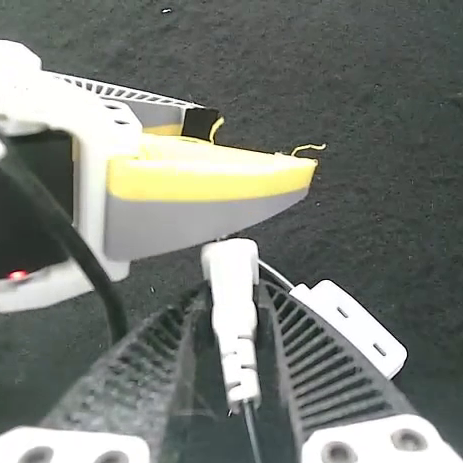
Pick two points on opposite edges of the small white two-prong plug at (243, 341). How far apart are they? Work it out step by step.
True size: about 4.3 cm
Edges: (227, 240), (254, 404)
Size in the image = sqrt((254 - 227)^2 + (404 - 240)^2) = 166 px
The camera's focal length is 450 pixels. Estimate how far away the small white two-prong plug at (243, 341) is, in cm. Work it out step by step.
Distance from the camera = focal length * true size / size in the image = 450 * 4.3 / 166 = 11.7 cm
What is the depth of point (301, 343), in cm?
10.3
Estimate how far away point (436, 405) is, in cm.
18.8
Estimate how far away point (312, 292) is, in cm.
20.3
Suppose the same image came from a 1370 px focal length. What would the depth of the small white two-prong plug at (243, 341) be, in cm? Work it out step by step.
Distance from the camera = focal length * true size / size in the image = 1370 * 4.3 / 166 = 35.5 cm
